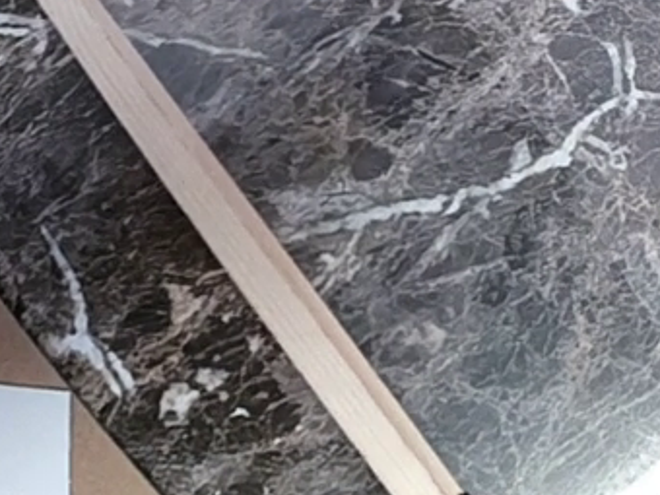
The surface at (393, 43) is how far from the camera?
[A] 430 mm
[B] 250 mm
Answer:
B
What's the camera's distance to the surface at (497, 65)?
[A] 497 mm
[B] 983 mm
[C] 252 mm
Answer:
C
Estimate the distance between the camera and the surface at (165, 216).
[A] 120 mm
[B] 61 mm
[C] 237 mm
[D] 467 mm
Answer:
C
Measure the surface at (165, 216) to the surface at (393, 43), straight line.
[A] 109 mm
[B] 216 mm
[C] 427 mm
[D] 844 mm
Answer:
A
